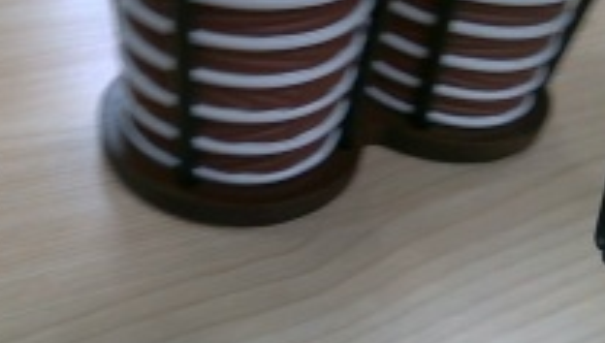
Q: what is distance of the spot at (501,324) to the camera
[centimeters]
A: 21.2 centimeters
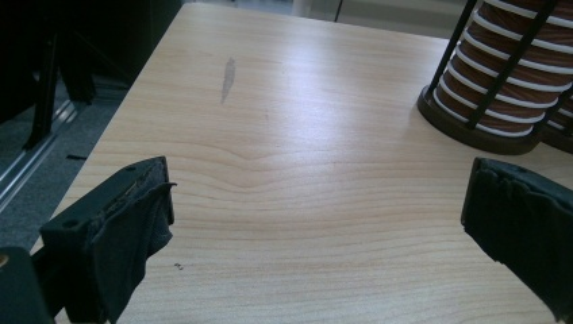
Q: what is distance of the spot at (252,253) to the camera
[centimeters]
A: 13.9 centimeters
